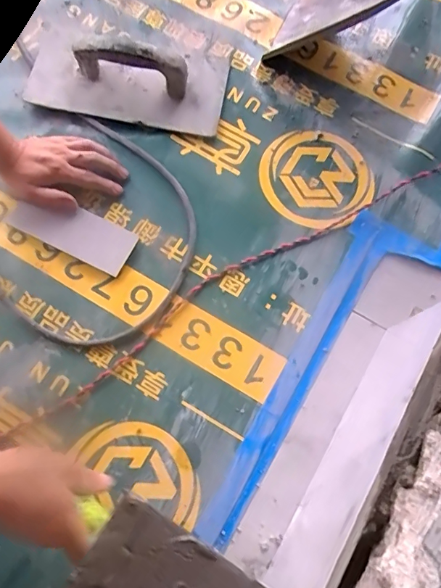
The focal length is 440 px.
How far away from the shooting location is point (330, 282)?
1.975 ft

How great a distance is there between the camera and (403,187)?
0.620 m

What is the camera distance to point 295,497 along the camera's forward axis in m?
0.521

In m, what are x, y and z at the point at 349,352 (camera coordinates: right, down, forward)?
(0.173, 0.079, 0.587)

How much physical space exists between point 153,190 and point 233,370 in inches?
11.03

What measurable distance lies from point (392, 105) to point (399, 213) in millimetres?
180

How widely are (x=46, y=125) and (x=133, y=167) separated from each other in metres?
0.155

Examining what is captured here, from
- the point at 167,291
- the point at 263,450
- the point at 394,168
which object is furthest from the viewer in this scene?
the point at 394,168

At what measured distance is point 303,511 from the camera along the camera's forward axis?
51.3cm

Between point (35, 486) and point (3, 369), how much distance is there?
0.220 meters

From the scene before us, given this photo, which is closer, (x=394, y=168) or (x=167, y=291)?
(x=167, y=291)

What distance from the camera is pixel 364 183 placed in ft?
2.117

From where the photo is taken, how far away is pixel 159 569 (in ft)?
1.149

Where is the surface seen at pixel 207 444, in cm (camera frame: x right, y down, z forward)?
(-1.6, 18.4, 53.6)

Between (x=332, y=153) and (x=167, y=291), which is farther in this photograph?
(x=332, y=153)

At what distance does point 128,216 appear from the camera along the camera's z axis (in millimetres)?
621

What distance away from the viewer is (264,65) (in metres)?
0.693

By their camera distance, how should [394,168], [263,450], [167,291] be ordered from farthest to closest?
[394,168] → [167,291] → [263,450]

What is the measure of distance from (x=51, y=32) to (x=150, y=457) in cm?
66.5

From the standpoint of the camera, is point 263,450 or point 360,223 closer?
point 263,450

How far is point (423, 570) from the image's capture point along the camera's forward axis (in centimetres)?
25.8

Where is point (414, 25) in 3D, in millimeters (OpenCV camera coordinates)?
(325, -450, 739)

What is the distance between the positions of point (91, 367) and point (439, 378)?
0.397 m
